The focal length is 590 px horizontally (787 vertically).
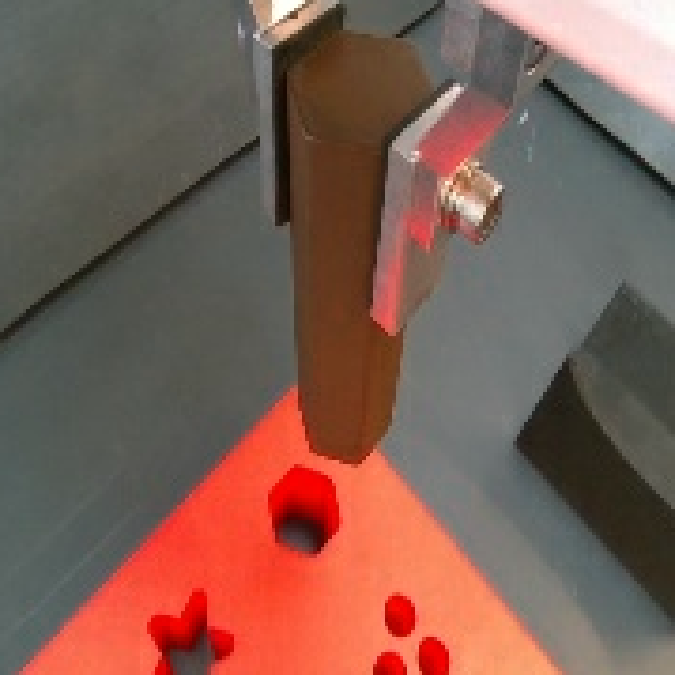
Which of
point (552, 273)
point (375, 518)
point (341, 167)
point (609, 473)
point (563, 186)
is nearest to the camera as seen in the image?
point (341, 167)

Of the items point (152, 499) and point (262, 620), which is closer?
point (262, 620)

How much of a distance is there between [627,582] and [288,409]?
0.21 meters

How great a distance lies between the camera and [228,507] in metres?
0.28

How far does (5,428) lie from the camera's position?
1.087ft

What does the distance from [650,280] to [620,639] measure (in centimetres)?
20.6

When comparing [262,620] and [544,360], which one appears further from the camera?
[544,360]

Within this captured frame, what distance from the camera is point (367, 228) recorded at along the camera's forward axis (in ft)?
0.45

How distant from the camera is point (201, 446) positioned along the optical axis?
341 millimetres

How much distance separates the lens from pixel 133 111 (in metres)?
0.39

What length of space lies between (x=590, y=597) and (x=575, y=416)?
7.9 centimetres

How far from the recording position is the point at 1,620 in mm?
287

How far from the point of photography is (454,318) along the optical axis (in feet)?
1.32

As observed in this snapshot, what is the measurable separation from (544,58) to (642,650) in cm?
29.8

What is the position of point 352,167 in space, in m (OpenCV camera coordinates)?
(0.003, -0.027, 0.128)

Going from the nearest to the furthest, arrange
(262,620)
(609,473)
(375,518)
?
1. (262,620)
2. (375,518)
3. (609,473)

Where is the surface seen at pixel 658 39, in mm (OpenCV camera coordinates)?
(35, -24, 66)

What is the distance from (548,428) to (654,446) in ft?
0.27

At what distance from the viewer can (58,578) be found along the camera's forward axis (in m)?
0.30

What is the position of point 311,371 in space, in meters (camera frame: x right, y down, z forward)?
(-0.008, 0.008, 0.177)

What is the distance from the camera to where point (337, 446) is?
0.649 ft

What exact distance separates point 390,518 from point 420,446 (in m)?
0.08

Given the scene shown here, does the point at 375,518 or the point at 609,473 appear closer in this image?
the point at 375,518
